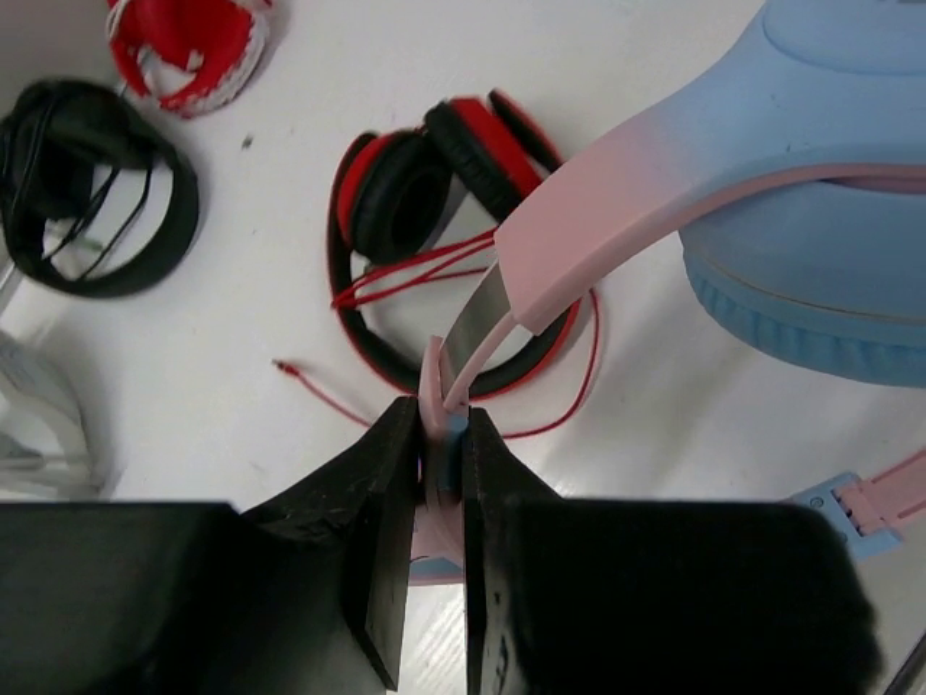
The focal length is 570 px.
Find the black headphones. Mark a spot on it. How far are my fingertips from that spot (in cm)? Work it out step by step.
Where the fingertips would meet: at (439, 416), depth ≈ 14.9 cm
Black headphones: at (68, 126), depth ≈ 43.2 cm
Forward = object depth - fingertip depth = 43.2 - 14.9 = 28.3 cm
Right of the fingertips ≈ -29.7 cm
Down from the fingertips ≈ -19.0 cm
Distance = sqrt(forward^2 + right^2 + down^2) = sqrt(28.3^2 + (-29.7)^2 + (-19.0)^2) = 45.2 cm
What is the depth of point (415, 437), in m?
0.132
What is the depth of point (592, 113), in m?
0.382
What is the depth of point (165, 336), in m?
0.459
